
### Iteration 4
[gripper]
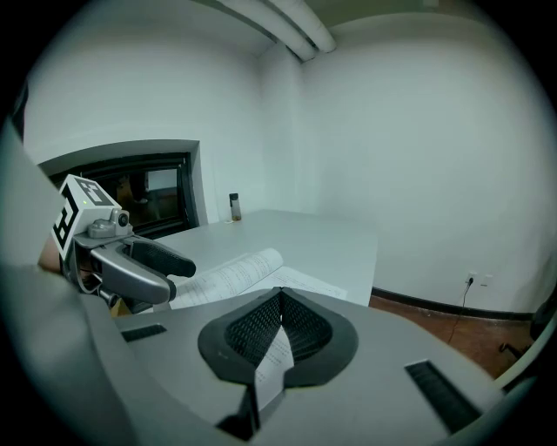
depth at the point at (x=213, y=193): 89.3 cm.
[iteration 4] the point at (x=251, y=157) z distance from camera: 109.2 cm.

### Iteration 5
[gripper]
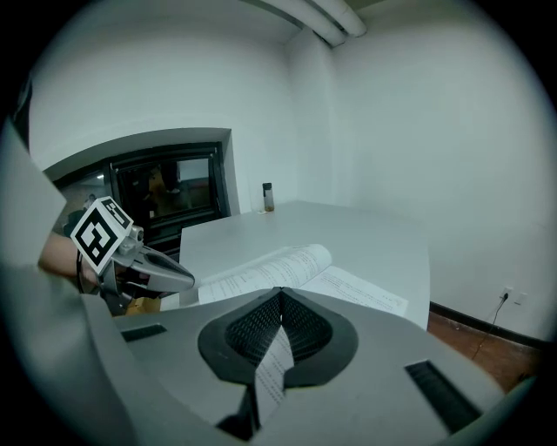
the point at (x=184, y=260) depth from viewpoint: 35.8 cm.
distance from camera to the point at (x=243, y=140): 81.5 cm.
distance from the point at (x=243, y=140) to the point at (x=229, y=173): 26.7 cm.
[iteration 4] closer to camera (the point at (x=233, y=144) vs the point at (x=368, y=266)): The point at (x=368, y=266).
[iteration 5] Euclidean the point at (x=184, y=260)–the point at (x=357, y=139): 130.6 cm.
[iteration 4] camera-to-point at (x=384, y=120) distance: 64.5 cm.
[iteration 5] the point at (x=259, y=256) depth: 36.6 cm.
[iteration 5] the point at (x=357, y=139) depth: 85.4 cm.
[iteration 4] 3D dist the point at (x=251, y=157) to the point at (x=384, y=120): 110.9 cm.
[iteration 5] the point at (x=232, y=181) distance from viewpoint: 91.2 cm.
